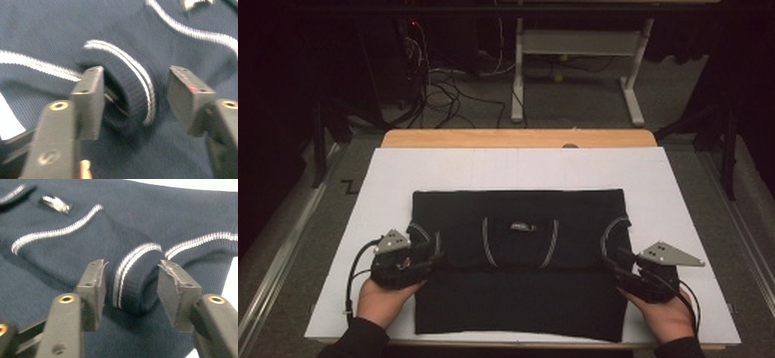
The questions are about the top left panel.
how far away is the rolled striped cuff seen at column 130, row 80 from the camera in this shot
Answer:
4.2 inches
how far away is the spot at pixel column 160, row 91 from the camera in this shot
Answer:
4.5 inches
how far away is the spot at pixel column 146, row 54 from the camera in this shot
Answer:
5.1 inches
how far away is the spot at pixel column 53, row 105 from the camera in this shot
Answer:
3.0 inches
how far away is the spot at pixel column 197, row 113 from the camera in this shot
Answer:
3.1 inches
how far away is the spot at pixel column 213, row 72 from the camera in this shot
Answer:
6.1 inches
